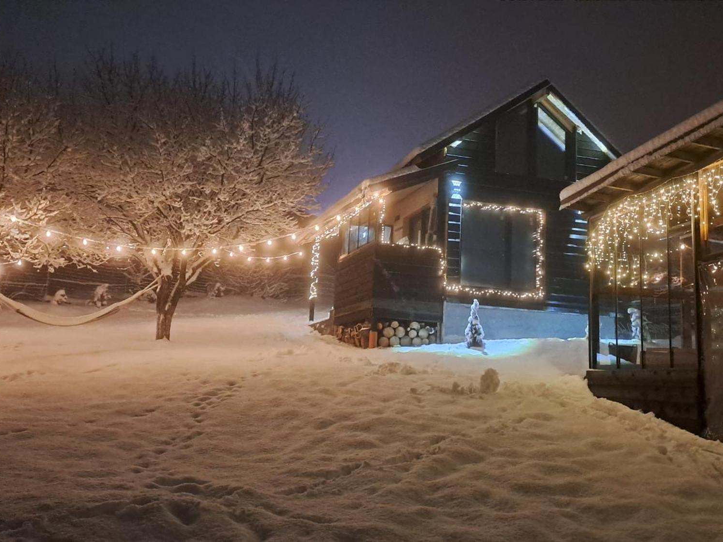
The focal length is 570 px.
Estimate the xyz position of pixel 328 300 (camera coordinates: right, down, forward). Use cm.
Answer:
(-178, 168, 3213)

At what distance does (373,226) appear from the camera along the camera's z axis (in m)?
17.2

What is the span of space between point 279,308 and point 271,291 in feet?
7.57

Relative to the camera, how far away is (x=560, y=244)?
1734 cm

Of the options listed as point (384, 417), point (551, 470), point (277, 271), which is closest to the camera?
point (551, 470)

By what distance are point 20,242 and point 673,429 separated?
58.1 feet

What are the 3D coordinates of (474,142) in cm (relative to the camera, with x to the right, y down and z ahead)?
(344, -389, 1705)

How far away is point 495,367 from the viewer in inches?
418

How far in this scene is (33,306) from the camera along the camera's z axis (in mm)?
24627

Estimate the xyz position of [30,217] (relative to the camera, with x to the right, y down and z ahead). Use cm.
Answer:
(-859, -140, 1556)

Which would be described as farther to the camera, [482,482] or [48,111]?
[48,111]

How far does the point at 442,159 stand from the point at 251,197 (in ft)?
18.6

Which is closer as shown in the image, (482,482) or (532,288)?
(482,482)

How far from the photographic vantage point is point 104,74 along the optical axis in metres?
18.2

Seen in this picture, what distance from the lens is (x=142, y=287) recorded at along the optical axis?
29.5 meters

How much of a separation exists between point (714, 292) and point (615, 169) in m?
2.23

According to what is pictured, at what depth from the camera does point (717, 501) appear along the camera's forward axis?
14.6 ft

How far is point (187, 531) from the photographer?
3712 millimetres

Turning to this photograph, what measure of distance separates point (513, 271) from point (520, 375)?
7.68 metres

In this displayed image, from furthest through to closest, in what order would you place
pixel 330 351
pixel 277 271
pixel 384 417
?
pixel 277 271
pixel 330 351
pixel 384 417

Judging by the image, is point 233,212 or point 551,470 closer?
point 551,470

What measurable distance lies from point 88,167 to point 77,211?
146 centimetres

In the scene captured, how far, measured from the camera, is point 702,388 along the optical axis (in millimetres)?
6323
